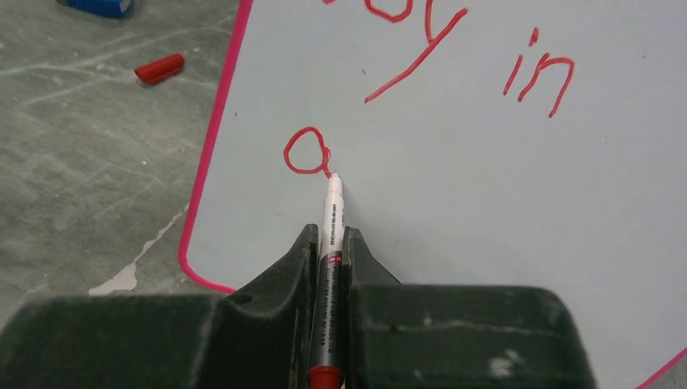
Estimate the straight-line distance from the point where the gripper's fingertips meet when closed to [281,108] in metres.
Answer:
0.083

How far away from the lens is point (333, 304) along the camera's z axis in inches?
4.28

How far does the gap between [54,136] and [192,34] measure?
0.151 metres

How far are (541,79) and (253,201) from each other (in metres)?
0.177

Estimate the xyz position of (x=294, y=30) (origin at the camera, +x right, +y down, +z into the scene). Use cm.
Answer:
(-2.8, -8.0, 17.4)

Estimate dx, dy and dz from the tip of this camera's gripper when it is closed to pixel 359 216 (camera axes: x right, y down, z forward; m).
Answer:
(0.012, -0.004, 0.073)

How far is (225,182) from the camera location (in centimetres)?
20.9

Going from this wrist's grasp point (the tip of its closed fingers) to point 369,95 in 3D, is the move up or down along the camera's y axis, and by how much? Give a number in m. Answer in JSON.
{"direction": "up", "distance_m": 0.071}

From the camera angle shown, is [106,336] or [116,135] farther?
[116,135]

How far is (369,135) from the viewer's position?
0.653 feet

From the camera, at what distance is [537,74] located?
0.613ft

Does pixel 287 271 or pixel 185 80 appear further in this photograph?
pixel 185 80

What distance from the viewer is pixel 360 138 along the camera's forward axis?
0.200 m

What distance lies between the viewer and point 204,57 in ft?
1.086

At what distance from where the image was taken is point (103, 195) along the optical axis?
0.258m

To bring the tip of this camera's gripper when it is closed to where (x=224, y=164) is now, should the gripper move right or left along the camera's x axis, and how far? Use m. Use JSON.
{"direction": "left", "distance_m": 0.068}

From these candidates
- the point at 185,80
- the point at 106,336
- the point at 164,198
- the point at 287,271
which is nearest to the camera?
the point at 106,336

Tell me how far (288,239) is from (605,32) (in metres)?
0.210

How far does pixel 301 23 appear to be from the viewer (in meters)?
0.172

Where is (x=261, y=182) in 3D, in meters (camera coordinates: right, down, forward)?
(-0.053, -0.006, 0.210)

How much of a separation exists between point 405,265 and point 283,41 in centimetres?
15.8

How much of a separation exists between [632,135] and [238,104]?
22.7 centimetres

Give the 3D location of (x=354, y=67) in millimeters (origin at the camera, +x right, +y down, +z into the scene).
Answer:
(2, -65, 182)

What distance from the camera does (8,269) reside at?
0.731 feet

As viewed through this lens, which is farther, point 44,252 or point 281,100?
point 44,252

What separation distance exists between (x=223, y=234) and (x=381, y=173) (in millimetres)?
109

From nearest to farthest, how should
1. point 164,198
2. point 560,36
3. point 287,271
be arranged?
point 287,271, point 560,36, point 164,198
